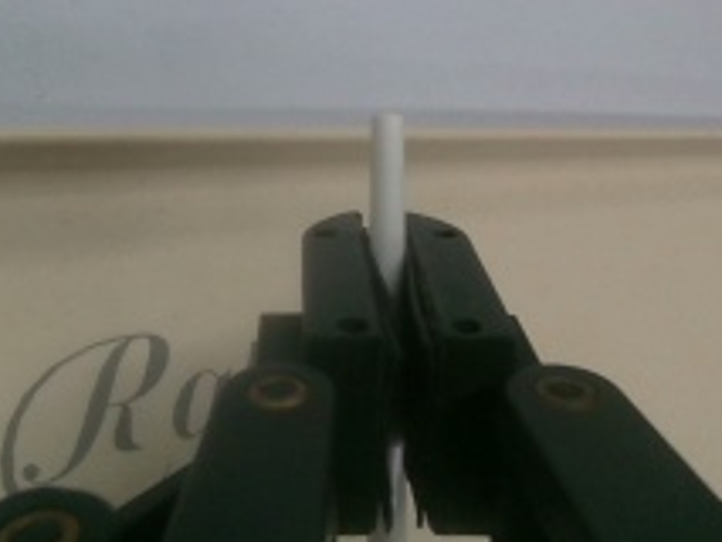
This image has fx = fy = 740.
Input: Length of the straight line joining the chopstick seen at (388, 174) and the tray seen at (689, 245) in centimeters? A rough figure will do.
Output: It comes to 16 centimeters.
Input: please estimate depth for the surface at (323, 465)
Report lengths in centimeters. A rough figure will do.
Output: Approximately 6 centimeters.
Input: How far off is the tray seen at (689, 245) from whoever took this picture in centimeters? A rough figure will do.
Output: Maybe 23 centimeters.
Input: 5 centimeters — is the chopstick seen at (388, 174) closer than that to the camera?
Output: no
